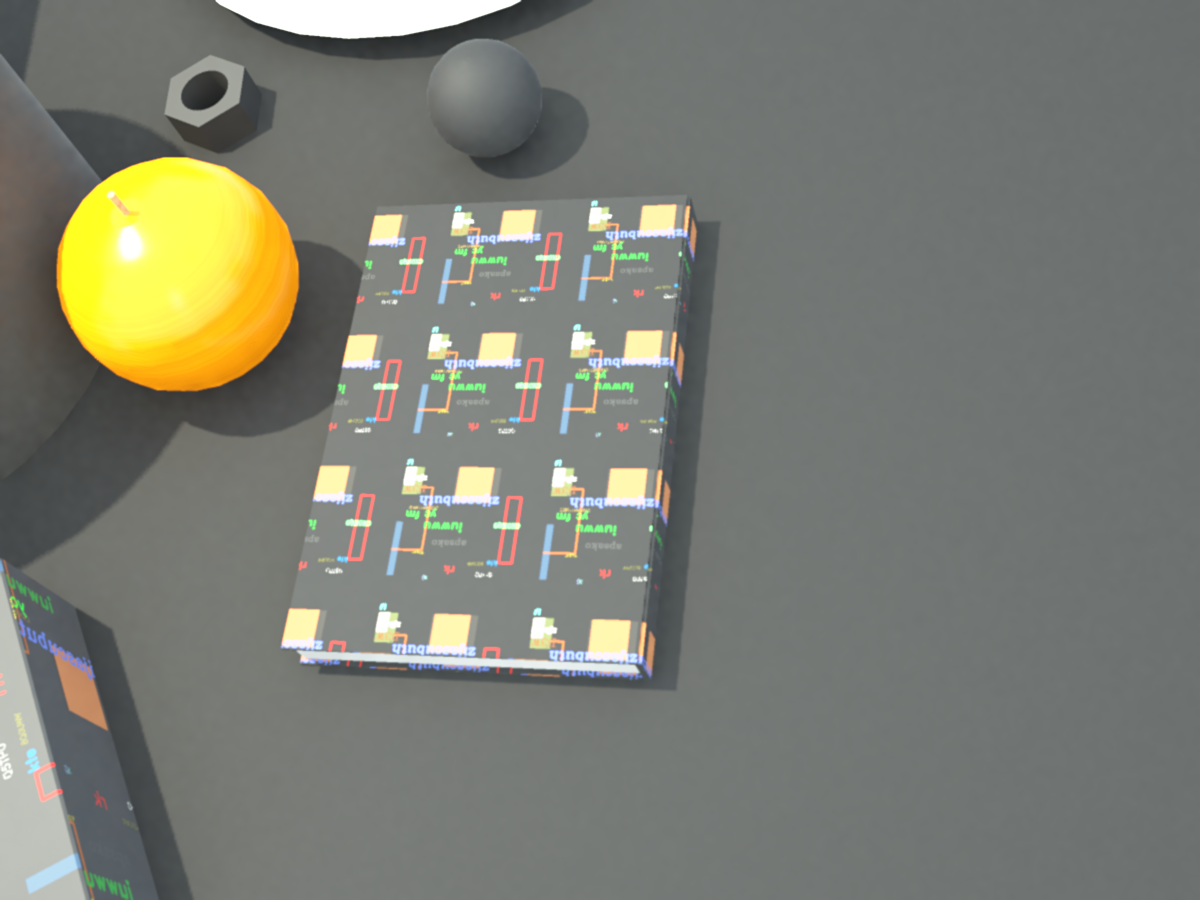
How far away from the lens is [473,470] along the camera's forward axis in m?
0.472

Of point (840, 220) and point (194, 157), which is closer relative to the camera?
point (840, 220)

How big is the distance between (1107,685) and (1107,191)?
0.565ft

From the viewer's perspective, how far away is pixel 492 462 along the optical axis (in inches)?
18.57

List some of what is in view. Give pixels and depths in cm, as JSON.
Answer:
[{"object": "nut", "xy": [207, 91], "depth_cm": 59.1}]

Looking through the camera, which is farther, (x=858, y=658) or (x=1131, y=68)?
(x=1131, y=68)

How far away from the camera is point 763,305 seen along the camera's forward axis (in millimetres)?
495

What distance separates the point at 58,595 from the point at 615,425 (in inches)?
8.13

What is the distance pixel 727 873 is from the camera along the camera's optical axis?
0.413 meters

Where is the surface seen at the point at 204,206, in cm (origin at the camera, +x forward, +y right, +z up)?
(47.8, -13.1, 8.1)

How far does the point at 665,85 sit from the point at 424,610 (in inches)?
8.89

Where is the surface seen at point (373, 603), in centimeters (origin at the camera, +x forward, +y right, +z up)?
(45.8, -7.2, -4.9)

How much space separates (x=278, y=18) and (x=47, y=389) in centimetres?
18.1

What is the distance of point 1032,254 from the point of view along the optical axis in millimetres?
481

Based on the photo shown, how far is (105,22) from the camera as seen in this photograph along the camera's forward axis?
633 millimetres

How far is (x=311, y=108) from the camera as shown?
583mm

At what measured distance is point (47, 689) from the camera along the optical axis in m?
0.446

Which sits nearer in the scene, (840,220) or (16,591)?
(16,591)
